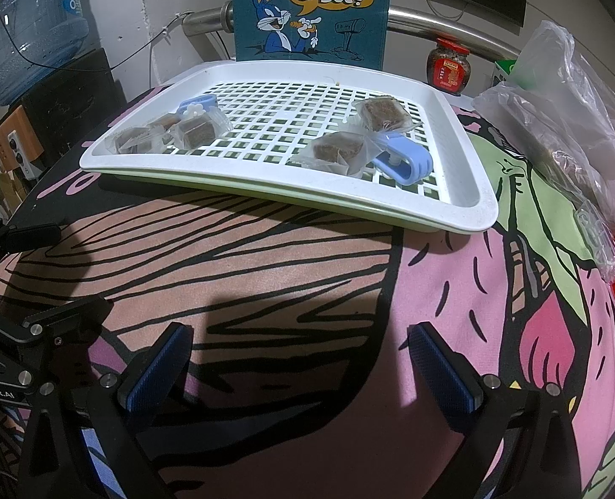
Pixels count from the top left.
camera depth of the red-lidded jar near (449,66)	31.9 cm
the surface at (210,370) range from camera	10.1 cm
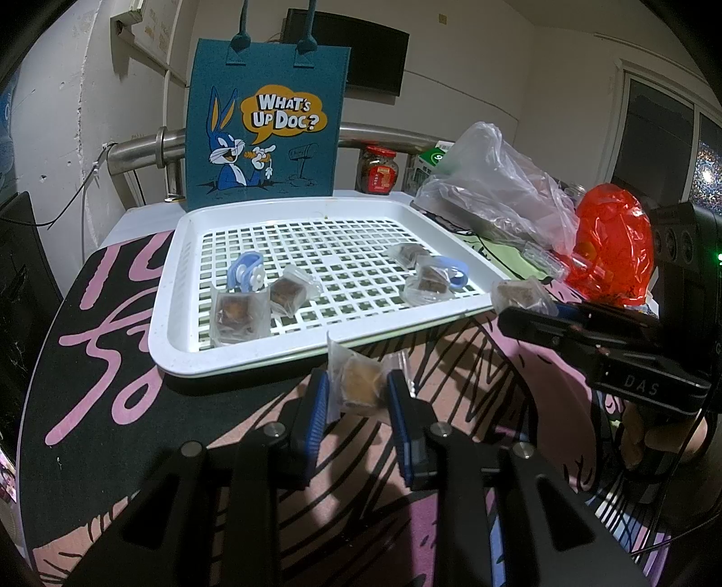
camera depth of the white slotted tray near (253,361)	13.9 cm
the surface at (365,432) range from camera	15.3 cm
